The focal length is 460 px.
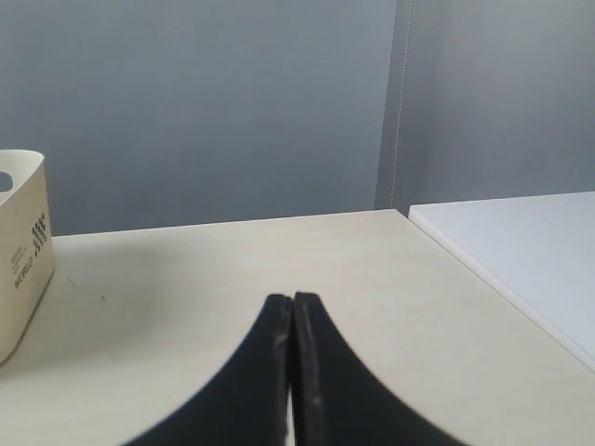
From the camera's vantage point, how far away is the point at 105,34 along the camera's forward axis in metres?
0.83

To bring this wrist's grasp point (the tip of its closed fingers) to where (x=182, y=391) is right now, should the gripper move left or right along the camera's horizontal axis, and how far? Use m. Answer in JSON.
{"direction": "left", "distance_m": 0.095}

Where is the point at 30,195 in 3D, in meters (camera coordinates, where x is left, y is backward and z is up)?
(0.263, -0.457, 0.008)

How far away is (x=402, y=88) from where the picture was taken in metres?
1.00

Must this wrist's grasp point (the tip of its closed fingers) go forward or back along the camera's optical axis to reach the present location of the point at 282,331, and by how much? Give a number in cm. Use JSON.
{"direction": "back", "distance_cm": 2.6}

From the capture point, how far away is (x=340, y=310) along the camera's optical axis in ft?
1.63

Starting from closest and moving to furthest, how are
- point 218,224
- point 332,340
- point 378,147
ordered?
point 332,340, point 218,224, point 378,147

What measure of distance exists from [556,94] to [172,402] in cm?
79.0

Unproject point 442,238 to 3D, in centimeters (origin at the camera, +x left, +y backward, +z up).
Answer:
(-20.7, -65.2, -5.0)

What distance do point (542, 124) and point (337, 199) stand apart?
44.3 cm

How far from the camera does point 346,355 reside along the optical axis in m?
0.09

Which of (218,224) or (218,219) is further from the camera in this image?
(218,219)

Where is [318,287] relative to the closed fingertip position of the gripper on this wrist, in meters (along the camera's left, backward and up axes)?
(-0.026, -0.416, -0.067)

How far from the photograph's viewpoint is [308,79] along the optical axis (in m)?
0.96

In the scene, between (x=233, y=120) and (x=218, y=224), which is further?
(x=233, y=120)

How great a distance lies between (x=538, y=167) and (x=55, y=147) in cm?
91.6

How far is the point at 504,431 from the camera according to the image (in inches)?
14.17

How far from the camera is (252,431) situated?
61 mm

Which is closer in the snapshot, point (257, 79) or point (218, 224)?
point (218, 224)

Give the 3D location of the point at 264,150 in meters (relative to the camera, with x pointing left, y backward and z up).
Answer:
(0.069, -0.989, 0.113)

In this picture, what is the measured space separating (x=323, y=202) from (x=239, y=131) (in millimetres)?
261

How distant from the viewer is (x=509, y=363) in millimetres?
430

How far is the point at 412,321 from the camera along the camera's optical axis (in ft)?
1.58

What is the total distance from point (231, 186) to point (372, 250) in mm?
458

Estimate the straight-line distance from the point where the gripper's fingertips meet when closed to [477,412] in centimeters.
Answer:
32.7

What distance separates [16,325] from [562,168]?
0.87 metres

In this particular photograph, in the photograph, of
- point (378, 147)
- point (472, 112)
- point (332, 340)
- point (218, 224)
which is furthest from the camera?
point (378, 147)
